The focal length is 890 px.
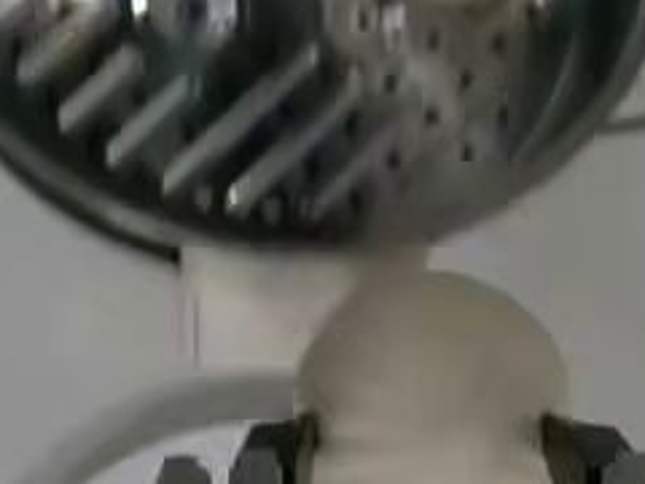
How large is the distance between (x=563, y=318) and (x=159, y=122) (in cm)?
28.7

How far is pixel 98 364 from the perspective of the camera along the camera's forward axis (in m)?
0.48

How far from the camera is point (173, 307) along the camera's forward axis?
0.49 metres

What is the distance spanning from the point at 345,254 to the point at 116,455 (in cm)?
23.5

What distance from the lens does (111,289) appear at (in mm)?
489

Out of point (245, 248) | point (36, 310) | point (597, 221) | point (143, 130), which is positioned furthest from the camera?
point (597, 221)

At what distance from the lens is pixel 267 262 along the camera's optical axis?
1.006ft

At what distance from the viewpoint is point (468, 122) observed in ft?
1.26

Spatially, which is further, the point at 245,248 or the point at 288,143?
the point at 288,143

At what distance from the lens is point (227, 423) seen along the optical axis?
0.48 metres

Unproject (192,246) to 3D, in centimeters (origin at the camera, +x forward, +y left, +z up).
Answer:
(30.1, 4.3, -0.1)

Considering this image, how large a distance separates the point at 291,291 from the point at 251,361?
0.03 metres

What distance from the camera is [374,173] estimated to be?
0.38 meters

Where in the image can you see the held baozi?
[428, 377]

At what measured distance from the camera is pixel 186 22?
0.37m

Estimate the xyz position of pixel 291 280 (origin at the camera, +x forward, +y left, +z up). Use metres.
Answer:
(0.310, 0.010, -0.013)

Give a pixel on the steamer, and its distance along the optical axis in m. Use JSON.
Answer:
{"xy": [57, 28], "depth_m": 0.355}

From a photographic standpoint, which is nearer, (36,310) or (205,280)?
(205,280)

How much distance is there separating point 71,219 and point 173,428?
0.12 metres
